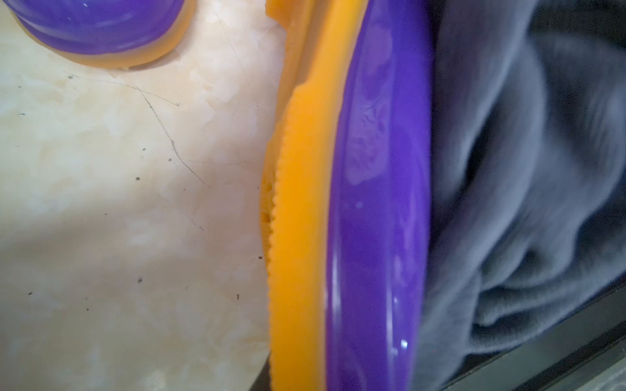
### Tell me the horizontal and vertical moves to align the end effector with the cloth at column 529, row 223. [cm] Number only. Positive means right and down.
5.4, -5.6

